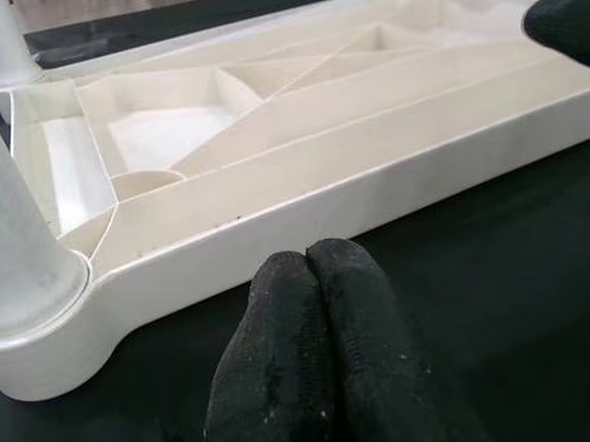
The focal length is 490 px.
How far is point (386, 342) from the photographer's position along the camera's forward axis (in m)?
0.064

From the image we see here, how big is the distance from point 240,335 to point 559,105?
0.239m

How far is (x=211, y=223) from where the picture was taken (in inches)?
8.24

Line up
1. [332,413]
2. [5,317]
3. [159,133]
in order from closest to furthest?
[332,413], [5,317], [159,133]

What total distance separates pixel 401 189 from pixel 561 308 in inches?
3.17

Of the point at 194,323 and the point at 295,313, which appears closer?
the point at 295,313

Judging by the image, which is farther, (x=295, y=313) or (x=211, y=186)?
(x=211, y=186)

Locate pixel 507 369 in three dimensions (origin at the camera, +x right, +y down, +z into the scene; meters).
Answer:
(0.076, 0.053, 0.181)

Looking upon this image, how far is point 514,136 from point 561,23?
129mm

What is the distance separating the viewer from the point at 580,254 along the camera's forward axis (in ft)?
0.720

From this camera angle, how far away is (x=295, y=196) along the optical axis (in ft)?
0.716

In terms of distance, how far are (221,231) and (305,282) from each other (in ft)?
0.378

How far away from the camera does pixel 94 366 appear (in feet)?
0.615

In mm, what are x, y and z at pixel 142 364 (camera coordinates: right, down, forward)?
(-60, 56, 193)

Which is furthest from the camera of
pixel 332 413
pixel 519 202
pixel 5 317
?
pixel 519 202

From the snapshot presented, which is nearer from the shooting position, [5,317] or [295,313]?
[295,313]

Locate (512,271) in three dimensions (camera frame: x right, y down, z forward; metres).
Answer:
(0.093, 0.022, 0.215)

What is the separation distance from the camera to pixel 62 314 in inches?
6.69

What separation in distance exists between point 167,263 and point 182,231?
2.1cm

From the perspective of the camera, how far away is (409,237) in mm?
234

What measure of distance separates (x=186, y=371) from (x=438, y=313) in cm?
10.1

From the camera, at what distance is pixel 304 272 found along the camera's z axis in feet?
0.276

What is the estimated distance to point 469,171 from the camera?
24.5 cm
